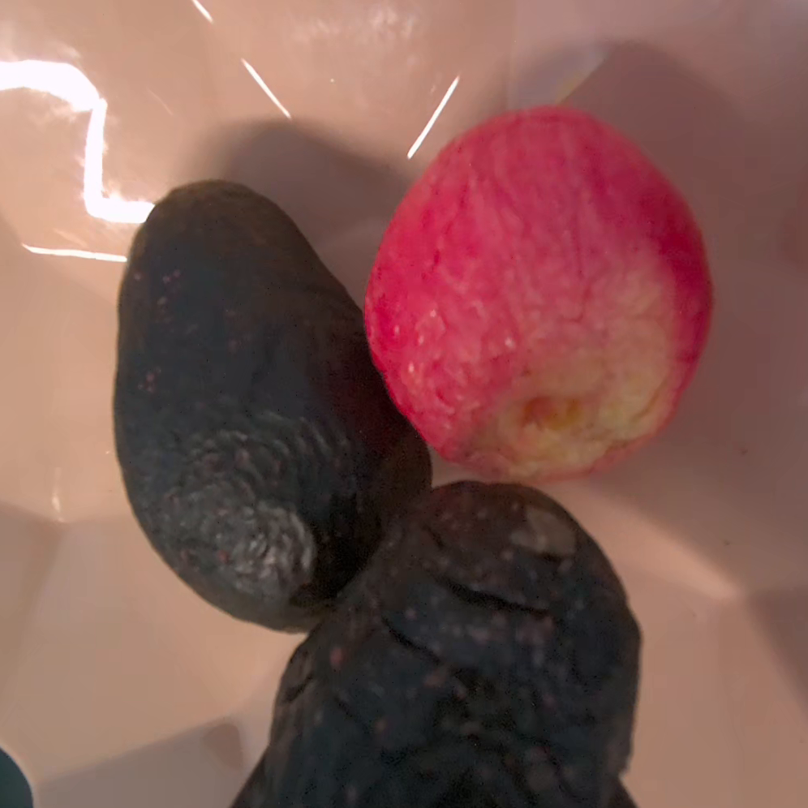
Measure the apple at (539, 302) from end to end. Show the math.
Actual span ≈ 5.1 cm
Edge pixels: (423, 176), (656, 430)
Span in the image = √((656 - 423)² + (430 - 176)²) = 345 px
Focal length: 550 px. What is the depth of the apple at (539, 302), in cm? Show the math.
Distance from the camera = focal length · actual span / span in the image = 550 · 5.1 / 345 = 8.1 cm
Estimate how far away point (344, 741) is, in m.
0.061
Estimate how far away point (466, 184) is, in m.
0.078
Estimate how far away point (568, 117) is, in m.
0.076
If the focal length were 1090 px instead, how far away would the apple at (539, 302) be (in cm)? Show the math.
Distance from the camera = focal length · actual span / span in the image = 1090 · 5.1 / 345 = 16.1 cm
